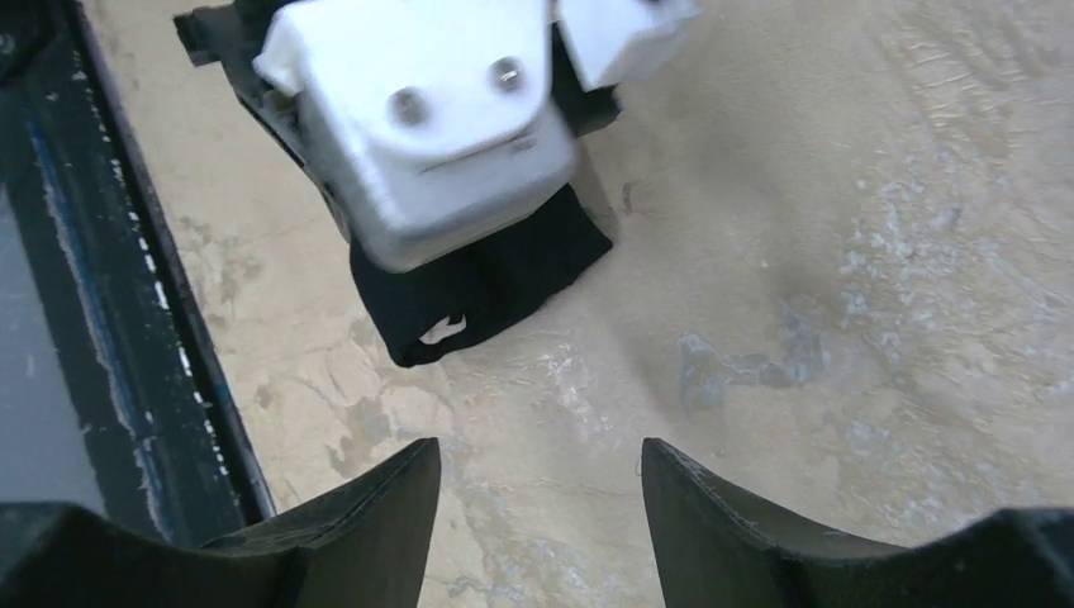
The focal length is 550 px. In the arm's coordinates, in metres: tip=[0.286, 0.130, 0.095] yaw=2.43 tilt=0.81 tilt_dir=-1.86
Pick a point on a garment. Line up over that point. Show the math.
Garment: pixel (467, 294)
Spot straight below the gripper: (625, 393)
Offset right in the image ≈ -0.061 m
Offset up in the image ≈ 0.042 m
Image right, in the arm's axes = (cos(yaw), sin(yaw)) = (cos(2.43), sin(2.43)) = (-0.757, 0.653)
Image up, in the arm's axes = (-sin(yaw), cos(yaw)) = (-0.653, -0.757)
Move = offset right × image right + offset up × image up = -0.061 × (-0.757, 0.653) + 0.042 × (-0.653, -0.757) = (0.019, -0.072) m
New position = tip + move = (0.286, 0.130) + (0.019, -0.072) = (0.305, 0.058) m
Length of the move = √(0.019² + (-0.072)²) = 0.074 m
Lined up already (within 0.02 m)? 0.074 ≥ 0.02, so no
